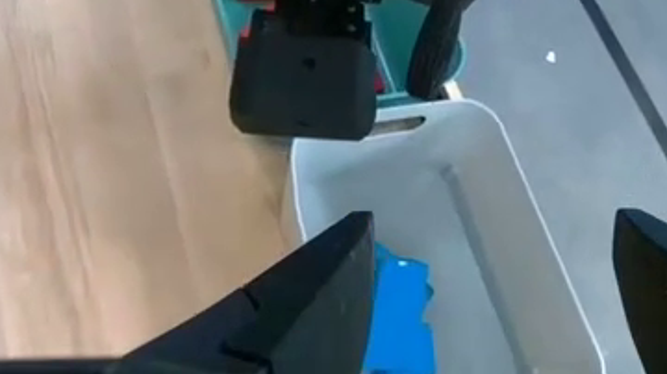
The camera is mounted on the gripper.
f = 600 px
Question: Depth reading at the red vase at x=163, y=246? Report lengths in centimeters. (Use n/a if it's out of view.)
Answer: n/a

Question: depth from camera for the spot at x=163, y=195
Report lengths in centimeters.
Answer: 39.4

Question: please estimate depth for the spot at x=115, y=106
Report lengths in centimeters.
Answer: 40.8

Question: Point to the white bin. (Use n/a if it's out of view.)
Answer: x=536, y=261

